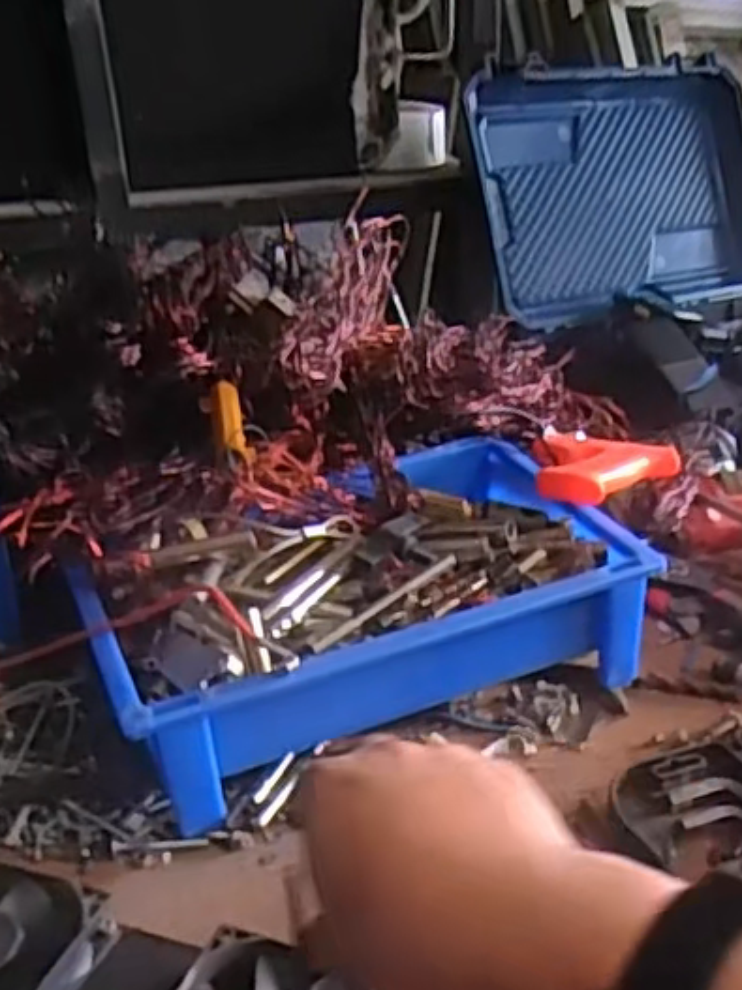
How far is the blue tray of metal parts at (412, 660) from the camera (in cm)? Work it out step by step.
Edges: (117, 724), (647, 543)
Actual size ~ 33.1 cm
Size in the image = sqrt((647 - 117)**2 + (724 - 543)**2) = 560 px
Focal length ~ 1080 px
Distance from the camera = focal length * actual size / size in the image = 1080 * 33.1 / 560 = 63.8 cm
